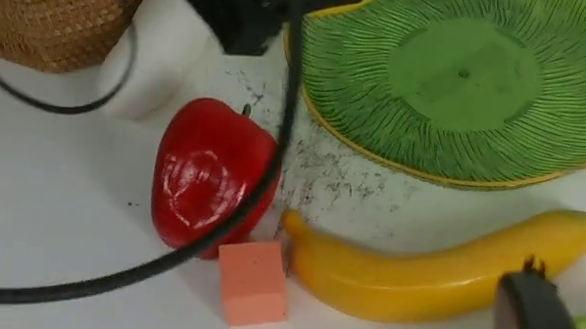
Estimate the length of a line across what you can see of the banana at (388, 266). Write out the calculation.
Actual size ≈ 15.8 cm
Edge pixels: (291, 266), (568, 267)
Size in the image = √((568 − 291)² + (267 − 266)²) = 277 px
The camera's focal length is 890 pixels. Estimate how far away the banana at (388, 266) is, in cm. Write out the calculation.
Distance from the camera = focal length × actual size ÷ size in the image = 890 × 15.8 ÷ 277 = 50.8 cm
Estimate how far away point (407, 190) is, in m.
0.569
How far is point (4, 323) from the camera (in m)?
0.531
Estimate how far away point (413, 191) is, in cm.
56.7
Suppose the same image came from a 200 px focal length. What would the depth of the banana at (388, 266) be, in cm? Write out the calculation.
Distance from the camera = focal length × actual size ÷ size in the image = 200 × 15.8 ÷ 277 = 11.4 cm
